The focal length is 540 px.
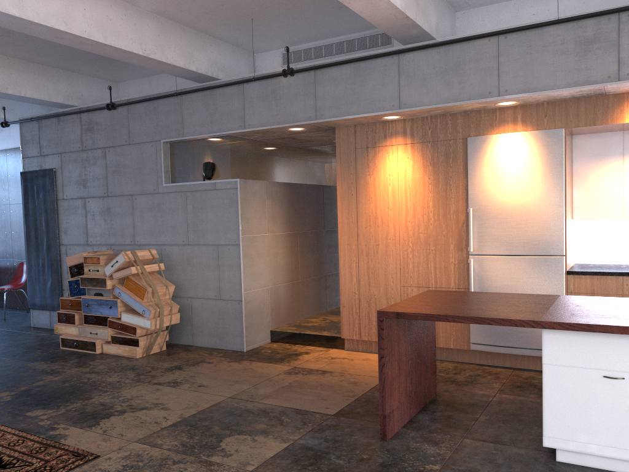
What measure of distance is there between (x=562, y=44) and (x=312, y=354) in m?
4.20

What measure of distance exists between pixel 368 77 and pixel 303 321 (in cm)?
362

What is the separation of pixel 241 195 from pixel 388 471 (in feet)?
13.5

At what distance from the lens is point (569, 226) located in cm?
556

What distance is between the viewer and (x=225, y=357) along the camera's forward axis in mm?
6528

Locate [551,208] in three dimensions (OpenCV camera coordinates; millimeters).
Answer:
(2115, -393, 5370)

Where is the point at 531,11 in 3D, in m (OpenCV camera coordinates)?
(2.10, -2.57, 5.90)

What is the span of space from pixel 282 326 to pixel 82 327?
8.52 feet

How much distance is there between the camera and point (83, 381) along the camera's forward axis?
18.7ft

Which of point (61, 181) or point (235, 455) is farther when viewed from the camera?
point (61, 181)

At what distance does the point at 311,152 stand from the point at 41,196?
4261 millimetres

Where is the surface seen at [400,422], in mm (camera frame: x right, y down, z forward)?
(490, 1350, 4207)

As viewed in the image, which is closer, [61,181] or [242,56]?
[242,56]

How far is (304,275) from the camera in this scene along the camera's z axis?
8006 mm

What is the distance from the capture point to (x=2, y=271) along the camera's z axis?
35.9 ft

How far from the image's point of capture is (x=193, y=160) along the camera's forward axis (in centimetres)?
713

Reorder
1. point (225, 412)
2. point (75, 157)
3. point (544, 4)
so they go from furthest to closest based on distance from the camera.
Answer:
point (75, 157)
point (544, 4)
point (225, 412)

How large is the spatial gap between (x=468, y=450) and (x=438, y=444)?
0.70 ft

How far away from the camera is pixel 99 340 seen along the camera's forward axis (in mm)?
6922

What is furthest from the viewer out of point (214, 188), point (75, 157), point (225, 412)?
point (75, 157)

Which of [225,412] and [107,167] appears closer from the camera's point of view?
[225,412]

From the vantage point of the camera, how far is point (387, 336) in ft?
13.0

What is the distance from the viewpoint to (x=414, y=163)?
6071mm
